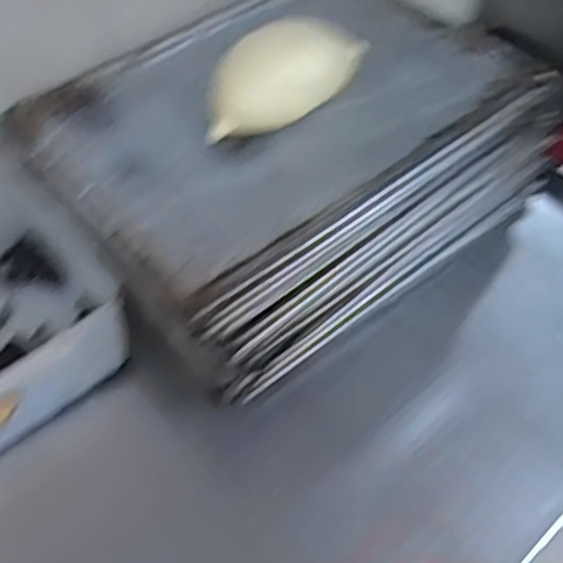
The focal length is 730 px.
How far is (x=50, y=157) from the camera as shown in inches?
28.01

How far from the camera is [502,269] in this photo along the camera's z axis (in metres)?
0.779

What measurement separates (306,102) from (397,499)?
0.391 metres

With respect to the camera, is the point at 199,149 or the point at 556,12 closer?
the point at 199,149

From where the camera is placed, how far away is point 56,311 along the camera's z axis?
2.531 ft

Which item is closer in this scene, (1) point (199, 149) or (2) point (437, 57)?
(1) point (199, 149)

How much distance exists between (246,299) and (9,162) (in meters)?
0.335

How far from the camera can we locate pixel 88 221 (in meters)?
0.654

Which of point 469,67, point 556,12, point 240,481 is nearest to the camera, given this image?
point 240,481

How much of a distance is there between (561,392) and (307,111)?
0.371 meters

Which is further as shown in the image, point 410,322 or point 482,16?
point 482,16

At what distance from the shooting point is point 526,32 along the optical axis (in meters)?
1.179

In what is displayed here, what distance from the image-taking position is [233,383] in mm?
657

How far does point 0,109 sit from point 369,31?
401 mm

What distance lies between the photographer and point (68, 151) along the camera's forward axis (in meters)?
0.714

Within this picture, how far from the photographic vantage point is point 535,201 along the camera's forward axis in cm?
85.5

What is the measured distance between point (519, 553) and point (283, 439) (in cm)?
23.2

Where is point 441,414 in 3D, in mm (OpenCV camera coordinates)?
(153, 128, 698)

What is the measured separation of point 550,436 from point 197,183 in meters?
0.405

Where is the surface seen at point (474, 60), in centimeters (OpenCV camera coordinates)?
(20.7, -23.7, 77.7)

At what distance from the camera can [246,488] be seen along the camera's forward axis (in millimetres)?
679

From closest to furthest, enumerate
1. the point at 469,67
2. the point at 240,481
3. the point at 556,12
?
the point at 240,481 < the point at 469,67 < the point at 556,12

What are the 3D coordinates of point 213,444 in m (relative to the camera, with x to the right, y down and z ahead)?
(-0.064, 0.154, 0.693)
